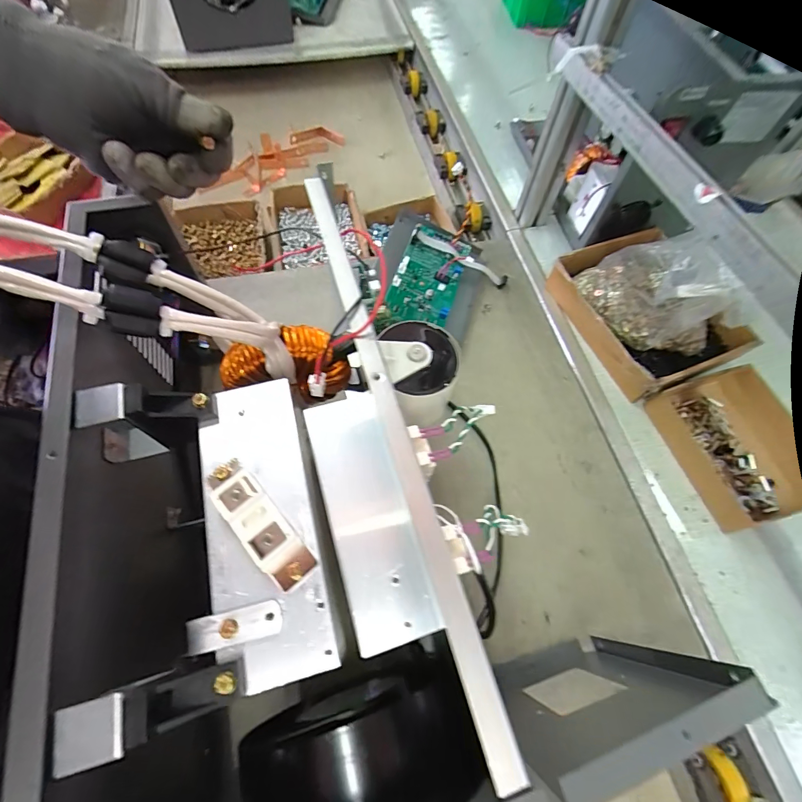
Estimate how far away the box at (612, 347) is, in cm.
52.2
